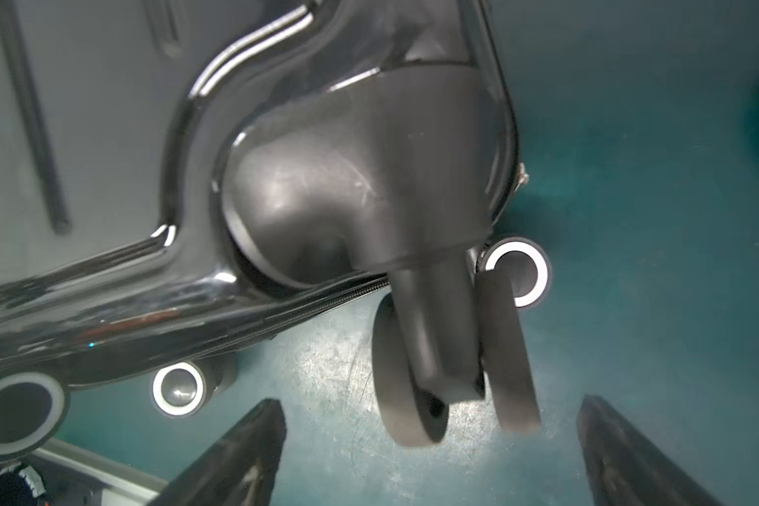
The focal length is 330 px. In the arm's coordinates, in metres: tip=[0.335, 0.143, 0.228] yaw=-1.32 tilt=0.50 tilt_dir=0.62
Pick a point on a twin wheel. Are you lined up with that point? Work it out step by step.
Twin wheel: at (455, 368)
Spot straight below the gripper: (424, 403)
Error right in the picture ≈ 0.011 m
Error up in the picture ≈ 0.015 m
Picture right, in the arm's axes = (cos(yaw), sin(yaw)) = (cos(-1.32), sin(-1.32)) = (0.248, -0.969)
Picture up, in the arm's axes = (-sin(yaw), cos(yaw)) = (0.969, 0.248)
Move = error right · picture right + error up · picture up = 0.011 · (0.248, -0.969) + 0.015 · (0.969, 0.248) = (0.017, -0.007) m
Target = tip + move = (0.335, 0.143) + (0.017, -0.007) = (0.352, 0.136) m
Length of the move = √(0.017² + (-0.007)²) = 0.018 m
Lined up (within 0.02 m)? 0.018 < 0.02, so yes
